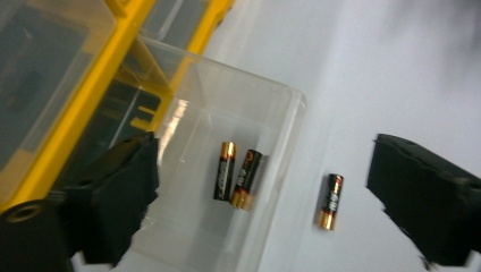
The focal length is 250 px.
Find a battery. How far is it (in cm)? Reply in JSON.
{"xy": [227, 150], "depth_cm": 20.9}
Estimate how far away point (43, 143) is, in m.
0.123
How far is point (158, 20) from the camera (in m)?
0.169
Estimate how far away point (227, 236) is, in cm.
22.1
